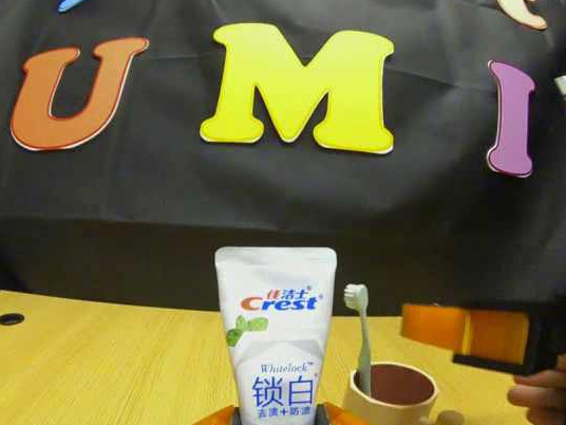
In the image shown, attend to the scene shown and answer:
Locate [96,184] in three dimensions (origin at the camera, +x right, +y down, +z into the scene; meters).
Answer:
(-0.322, -0.068, 0.527)

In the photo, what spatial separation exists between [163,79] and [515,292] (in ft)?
2.749

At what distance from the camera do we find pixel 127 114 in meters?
0.543

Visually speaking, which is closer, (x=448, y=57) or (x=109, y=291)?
(x=109, y=291)

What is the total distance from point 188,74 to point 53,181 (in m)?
0.327

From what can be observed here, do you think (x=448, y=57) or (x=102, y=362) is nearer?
(x=102, y=362)

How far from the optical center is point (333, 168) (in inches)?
22.86

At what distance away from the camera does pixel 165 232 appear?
1.785ft

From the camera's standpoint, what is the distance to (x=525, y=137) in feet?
1.948

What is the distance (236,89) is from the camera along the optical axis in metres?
0.565

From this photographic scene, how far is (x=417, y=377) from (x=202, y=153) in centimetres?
49.1

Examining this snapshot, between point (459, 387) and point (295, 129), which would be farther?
point (295, 129)

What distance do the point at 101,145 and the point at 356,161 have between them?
0.451 metres

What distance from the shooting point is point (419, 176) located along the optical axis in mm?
598

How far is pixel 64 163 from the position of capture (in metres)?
0.519

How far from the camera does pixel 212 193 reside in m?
0.556

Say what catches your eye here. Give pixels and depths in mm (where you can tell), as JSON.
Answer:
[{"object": "pale wooden desktop", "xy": [54, 380], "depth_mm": 276}, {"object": "cup", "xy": [393, 405]}, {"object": "toothbrush", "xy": [361, 337]}, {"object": "toothpaste", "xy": [275, 380], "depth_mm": 104}]

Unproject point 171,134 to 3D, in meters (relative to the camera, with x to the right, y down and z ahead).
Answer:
(-0.190, -0.159, 0.553)
